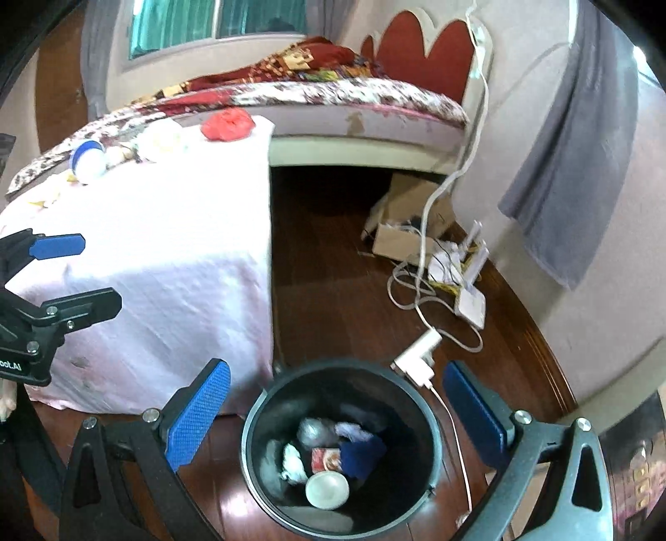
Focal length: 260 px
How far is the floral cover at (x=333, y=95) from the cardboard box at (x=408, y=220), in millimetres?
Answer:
577 mm
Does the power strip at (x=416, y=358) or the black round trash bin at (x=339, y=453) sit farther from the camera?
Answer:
The power strip
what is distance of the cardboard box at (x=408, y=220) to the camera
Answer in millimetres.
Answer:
993 mm
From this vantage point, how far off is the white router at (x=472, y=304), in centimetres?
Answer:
70.9 cm
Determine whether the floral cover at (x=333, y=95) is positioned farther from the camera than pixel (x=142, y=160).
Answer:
Yep
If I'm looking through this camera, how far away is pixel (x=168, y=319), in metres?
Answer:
0.218 m
